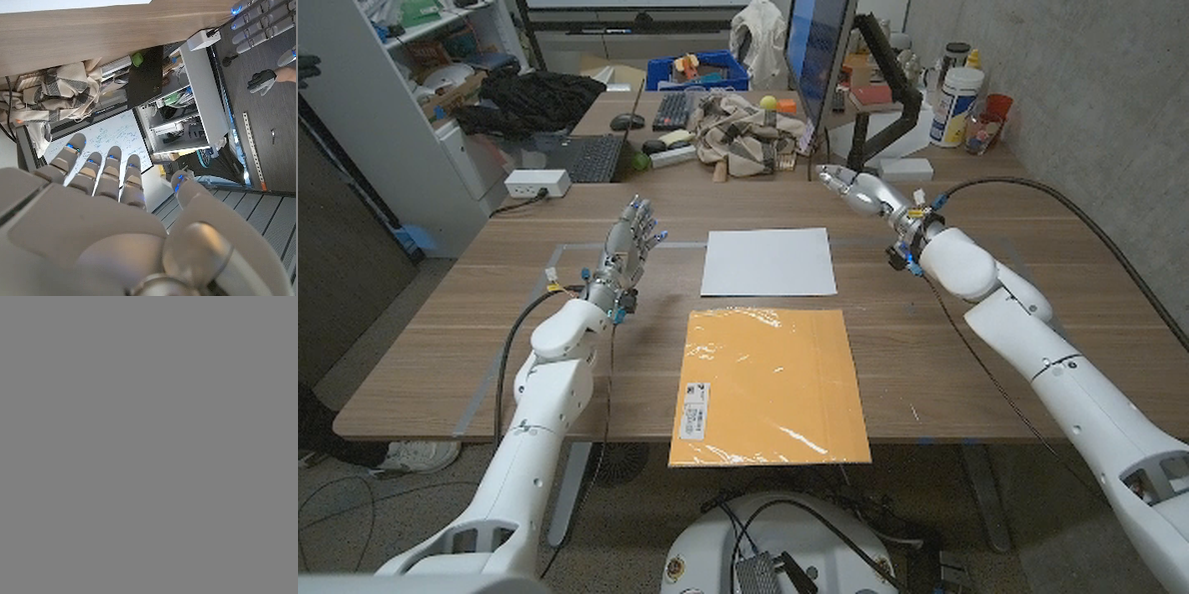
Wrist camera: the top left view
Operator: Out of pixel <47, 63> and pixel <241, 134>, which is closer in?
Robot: pixel <47, 63>
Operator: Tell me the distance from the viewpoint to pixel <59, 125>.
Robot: 1.80 m
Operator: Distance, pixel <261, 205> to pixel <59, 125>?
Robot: 2.28 m
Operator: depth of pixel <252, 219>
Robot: 1.95 m
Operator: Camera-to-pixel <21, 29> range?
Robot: 0.29 m
